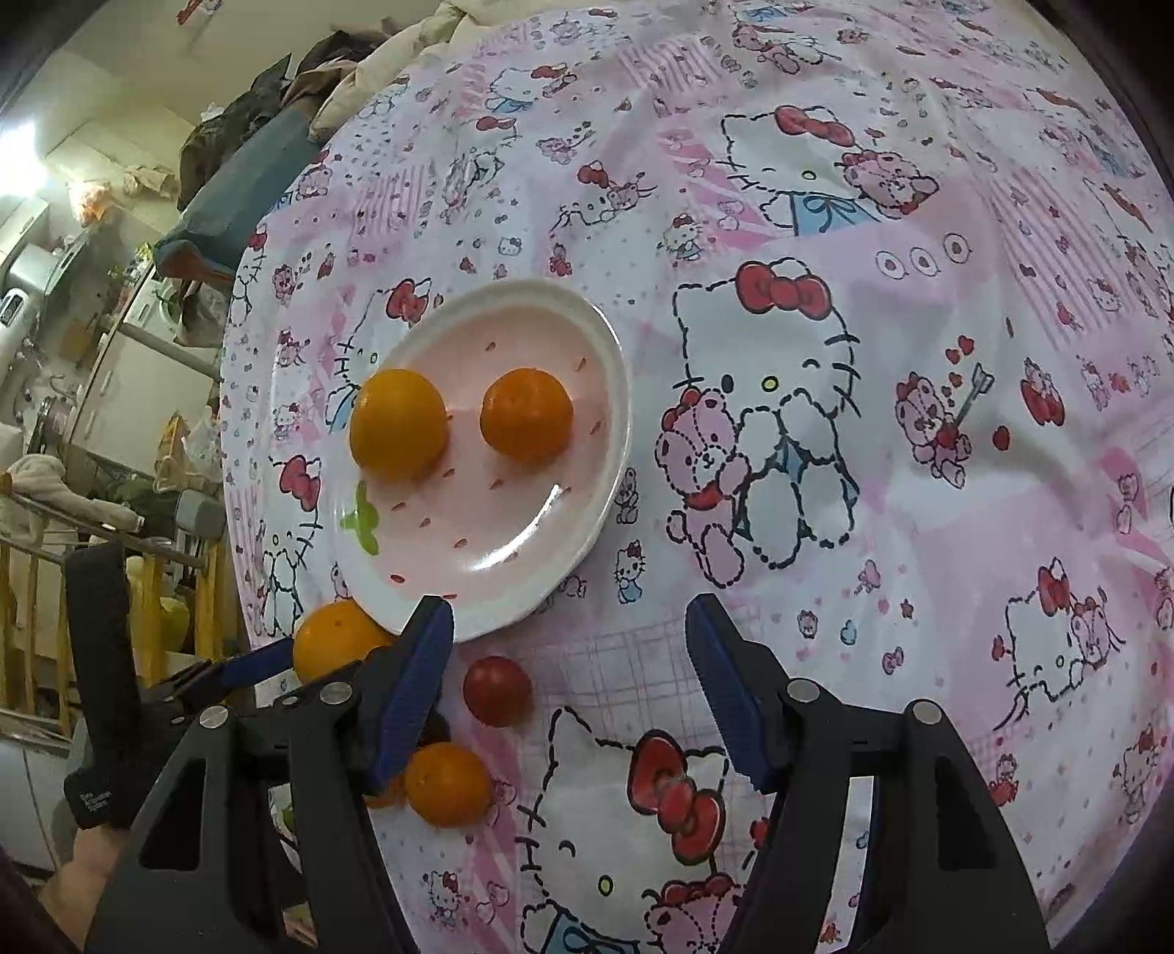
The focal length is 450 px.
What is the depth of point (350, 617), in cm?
21.0
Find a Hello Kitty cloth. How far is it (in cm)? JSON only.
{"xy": [844, 368], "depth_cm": 15.0}
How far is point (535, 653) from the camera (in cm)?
19.0
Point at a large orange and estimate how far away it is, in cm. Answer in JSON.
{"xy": [334, 646], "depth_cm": 19.8}
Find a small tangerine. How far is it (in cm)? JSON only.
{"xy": [527, 417], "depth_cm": 19.5}
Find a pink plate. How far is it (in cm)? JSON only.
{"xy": [588, 529], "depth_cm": 17.2}
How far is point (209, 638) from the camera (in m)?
1.02
